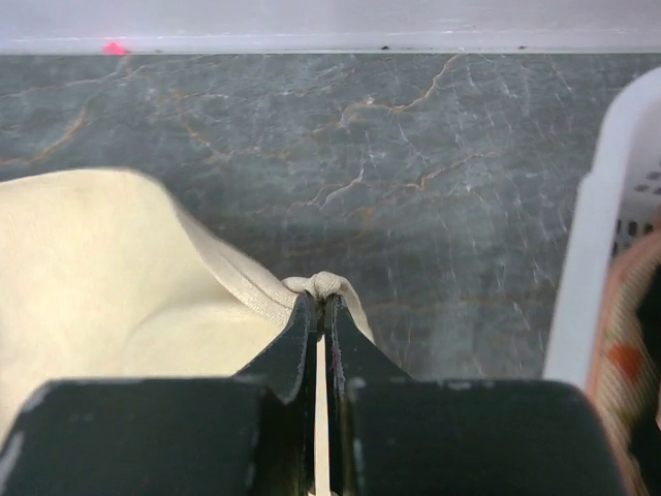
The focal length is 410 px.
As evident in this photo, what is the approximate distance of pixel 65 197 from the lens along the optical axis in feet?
0.896

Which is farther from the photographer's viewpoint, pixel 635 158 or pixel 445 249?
pixel 445 249

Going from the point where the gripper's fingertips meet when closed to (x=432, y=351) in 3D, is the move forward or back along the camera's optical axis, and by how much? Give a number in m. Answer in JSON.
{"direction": "forward", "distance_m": 0.137}

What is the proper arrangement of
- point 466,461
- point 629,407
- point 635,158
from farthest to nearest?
point 635,158, point 629,407, point 466,461

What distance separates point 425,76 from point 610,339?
230mm

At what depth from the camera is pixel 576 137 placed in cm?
29.1

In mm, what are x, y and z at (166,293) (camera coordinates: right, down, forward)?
(-118, 33, 294)

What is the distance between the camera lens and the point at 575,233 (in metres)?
0.183

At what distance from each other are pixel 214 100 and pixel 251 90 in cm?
3.6

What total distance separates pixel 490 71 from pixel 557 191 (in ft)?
0.353

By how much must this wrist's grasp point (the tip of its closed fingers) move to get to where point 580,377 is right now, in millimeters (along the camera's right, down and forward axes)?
(110, 35, 23)

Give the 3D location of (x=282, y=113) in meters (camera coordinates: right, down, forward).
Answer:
(-0.039, -0.116, 0.345)

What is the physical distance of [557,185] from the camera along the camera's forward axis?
288mm

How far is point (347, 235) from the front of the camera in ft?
1.031

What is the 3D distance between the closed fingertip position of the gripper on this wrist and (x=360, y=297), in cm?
15.7

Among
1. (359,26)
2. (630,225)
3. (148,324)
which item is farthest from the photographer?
(359,26)

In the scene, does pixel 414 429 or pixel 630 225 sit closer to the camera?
pixel 414 429

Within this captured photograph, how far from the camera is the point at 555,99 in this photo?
11.77 inches

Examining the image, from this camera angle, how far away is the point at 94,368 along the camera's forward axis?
0.319 meters

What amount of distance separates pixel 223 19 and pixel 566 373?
360 millimetres

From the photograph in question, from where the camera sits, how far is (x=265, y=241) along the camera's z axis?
327 millimetres

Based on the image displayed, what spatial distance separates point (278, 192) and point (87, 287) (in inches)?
6.51

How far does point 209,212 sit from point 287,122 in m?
0.101

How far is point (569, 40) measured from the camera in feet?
0.994

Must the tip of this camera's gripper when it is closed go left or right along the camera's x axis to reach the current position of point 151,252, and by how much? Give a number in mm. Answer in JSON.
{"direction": "left", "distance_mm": 123}

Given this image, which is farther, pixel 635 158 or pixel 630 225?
pixel 630 225

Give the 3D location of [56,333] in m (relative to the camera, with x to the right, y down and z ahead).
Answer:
(-0.221, 0.068, 0.324)
